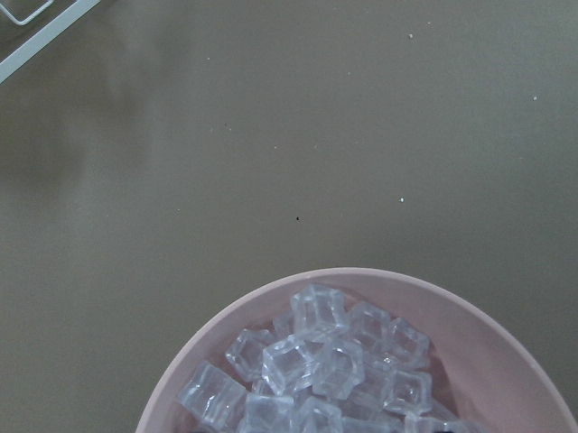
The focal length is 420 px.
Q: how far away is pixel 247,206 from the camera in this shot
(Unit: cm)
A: 32.3 cm
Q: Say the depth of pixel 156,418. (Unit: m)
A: 0.194 m
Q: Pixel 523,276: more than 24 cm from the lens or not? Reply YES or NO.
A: YES
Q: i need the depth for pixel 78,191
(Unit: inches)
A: 13.0 in
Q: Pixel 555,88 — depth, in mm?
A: 352 mm
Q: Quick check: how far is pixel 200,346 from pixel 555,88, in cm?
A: 35.1 cm
